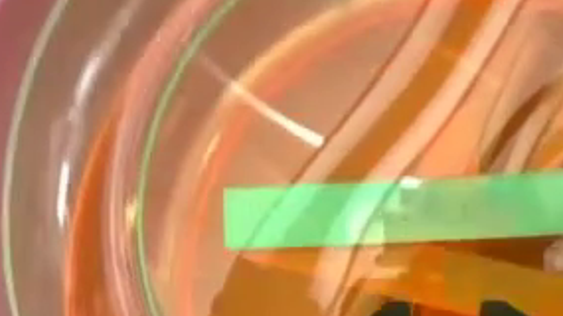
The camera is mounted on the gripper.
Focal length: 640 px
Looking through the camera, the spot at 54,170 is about 14.4 centimetres away.
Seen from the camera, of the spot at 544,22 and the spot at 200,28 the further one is the spot at 200,28.
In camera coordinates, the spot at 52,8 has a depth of 14.4 centimetres.
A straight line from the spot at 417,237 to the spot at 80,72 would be 8.0 centimetres long.
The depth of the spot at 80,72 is 14.6 centimetres.
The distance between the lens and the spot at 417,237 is 11.8 centimetres.
